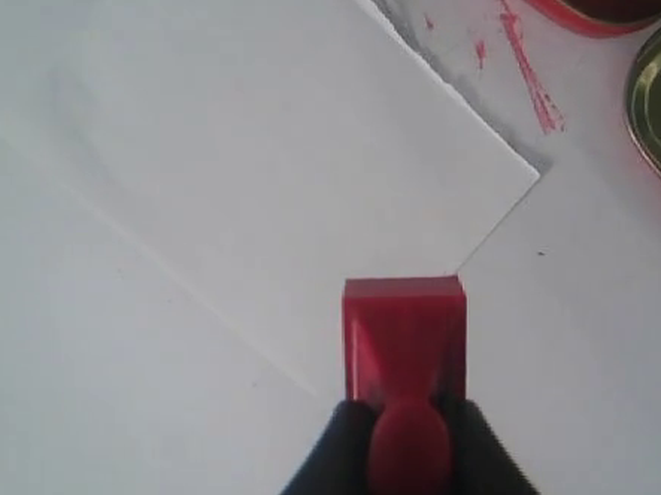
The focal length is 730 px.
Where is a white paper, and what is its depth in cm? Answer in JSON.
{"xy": [230, 109], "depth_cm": 23.6}
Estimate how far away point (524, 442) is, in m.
0.243
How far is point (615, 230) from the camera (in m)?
0.239
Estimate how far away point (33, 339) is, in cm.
24.0
